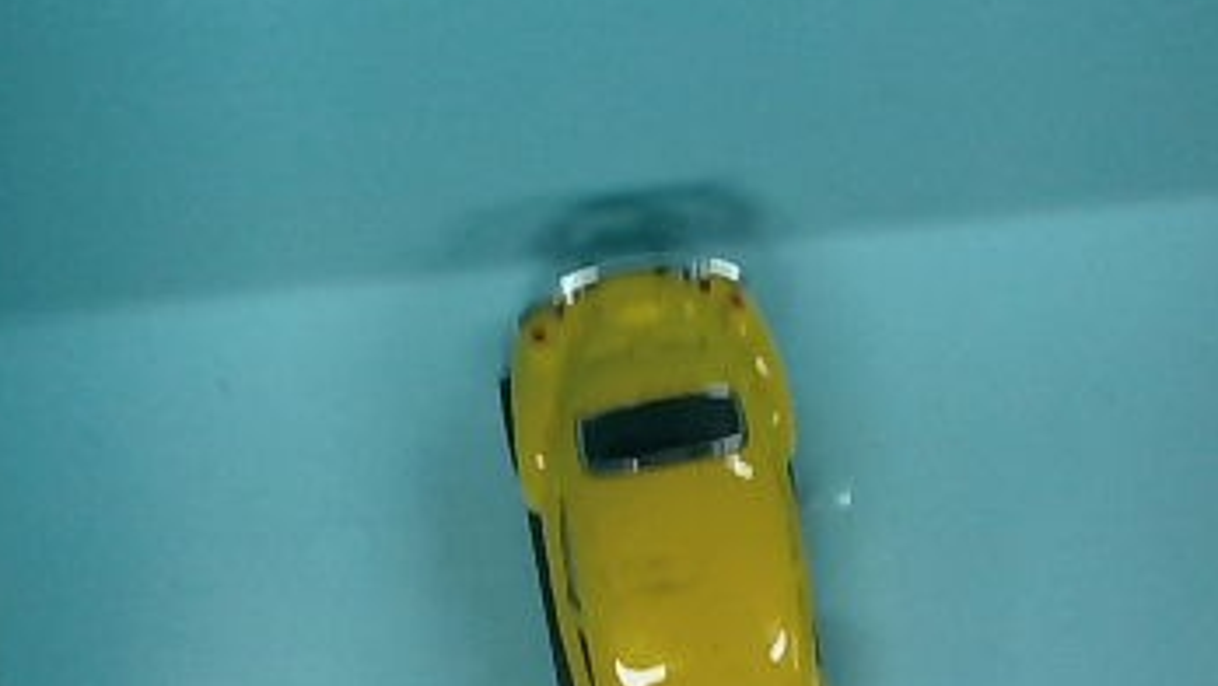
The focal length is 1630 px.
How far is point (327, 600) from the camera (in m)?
0.275
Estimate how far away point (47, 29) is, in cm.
25.2
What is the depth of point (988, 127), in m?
0.271
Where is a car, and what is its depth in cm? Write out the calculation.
Position in the image: (645, 390)
Endpoints: (545, 597), (804, 553)
Apparent size = sqrt((804 - 545)^2 + (597 - 553)^2) = 263 px
True size: about 4.0 cm
Distance from the camera = focal length * true size / apparent size = 1630 * 4.0 / 263 = 24.8 cm
